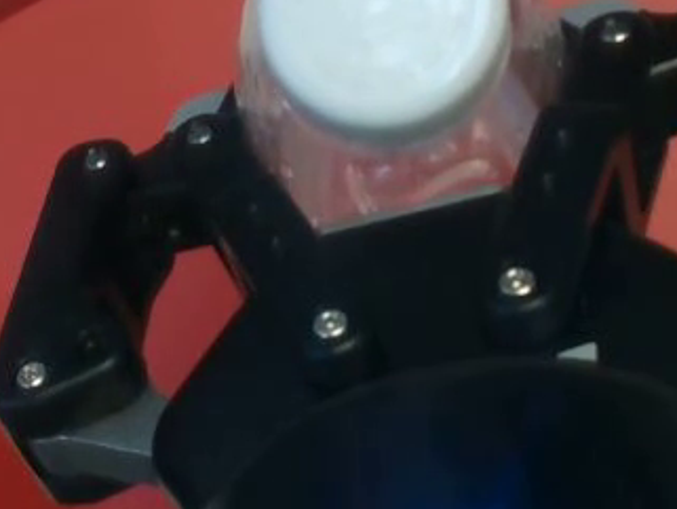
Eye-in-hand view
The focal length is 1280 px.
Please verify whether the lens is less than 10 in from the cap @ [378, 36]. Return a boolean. True
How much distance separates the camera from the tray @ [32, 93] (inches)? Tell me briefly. The distance between the lens and the tray @ [32, 93] is 16.2 in.
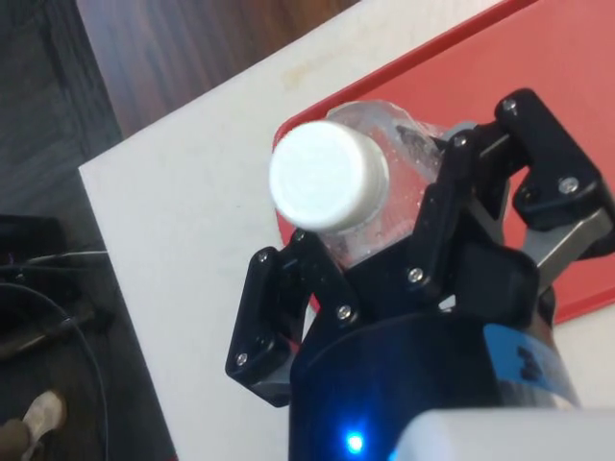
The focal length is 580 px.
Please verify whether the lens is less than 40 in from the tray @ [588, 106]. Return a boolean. True
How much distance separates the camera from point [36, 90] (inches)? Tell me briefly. The distance between the lens and point [36, 90] is 67.5 in.
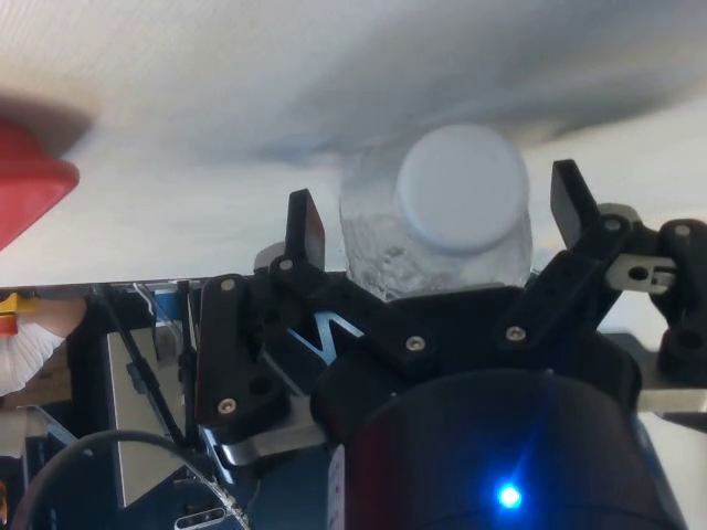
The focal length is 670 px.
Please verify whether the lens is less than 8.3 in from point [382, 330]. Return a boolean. True
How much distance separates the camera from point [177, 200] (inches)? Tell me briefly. The distance between the lens and point [177, 200] is 11.9 in.
